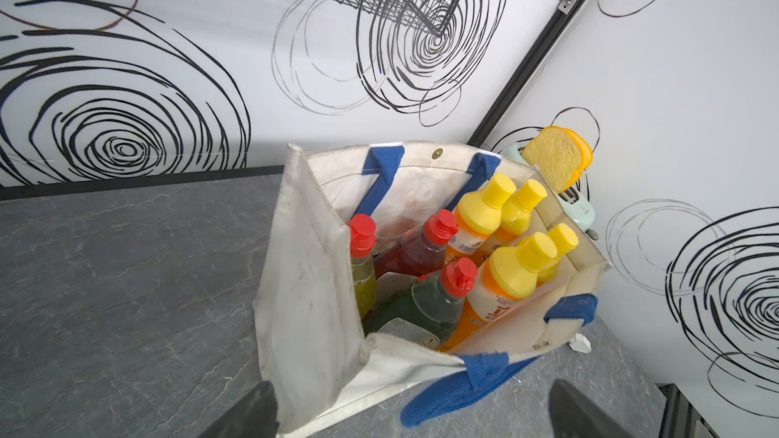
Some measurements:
Estimate the distance between the fingertips and the shopping bag at (309, 279). Measure in metres.
=> 0.14 m.
